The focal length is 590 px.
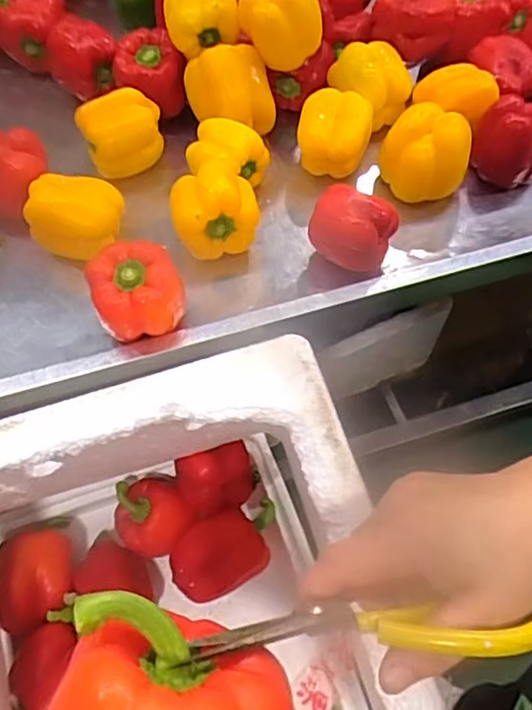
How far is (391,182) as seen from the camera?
675mm

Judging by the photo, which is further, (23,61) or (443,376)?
(443,376)

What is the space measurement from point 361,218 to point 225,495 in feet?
1.067

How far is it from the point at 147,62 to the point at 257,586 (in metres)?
0.641

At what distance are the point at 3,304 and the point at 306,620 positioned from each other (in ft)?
1.629

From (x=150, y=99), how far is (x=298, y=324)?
359mm

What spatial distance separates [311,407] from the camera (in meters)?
0.410

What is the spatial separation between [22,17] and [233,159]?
0.381 metres

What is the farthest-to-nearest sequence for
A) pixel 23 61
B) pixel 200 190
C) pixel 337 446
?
1. pixel 23 61
2. pixel 200 190
3. pixel 337 446

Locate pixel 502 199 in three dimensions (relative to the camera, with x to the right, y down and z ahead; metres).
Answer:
(0.282, -0.186, 0.703)

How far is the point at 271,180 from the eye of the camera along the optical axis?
733 millimetres

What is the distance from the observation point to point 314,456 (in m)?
0.406

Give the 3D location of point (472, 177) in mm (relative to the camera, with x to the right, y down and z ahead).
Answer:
(248, -214, 707)

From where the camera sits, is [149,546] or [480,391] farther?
[480,391]

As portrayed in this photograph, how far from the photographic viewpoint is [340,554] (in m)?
0.296

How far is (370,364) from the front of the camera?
3.496 feet

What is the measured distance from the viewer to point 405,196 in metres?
0.689

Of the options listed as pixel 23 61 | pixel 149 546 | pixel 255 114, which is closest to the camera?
pixel 149 546

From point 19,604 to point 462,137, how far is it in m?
0.690

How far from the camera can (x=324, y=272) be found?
0.643 m

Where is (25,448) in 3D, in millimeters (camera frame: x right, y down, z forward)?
(-165, 64, 401)

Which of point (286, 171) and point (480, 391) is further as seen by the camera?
point (480, 391)

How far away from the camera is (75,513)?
2.328 ft
